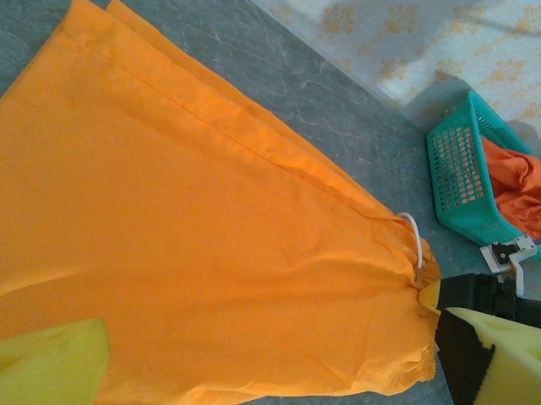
Would the gripper be moving toward the orange cloth seen at <167, 213> if it traveled left? Return a boolean. -> True
Looking at the orange cloth seen at <167, 213>, would the white drawstring seen at <407, 215> have to come closer to the camera or go farther from it to end up there? -> Closer
Would the gripper be described as being to the right of the white drawstring seen at <407, 215>? Return a boolean. -> False
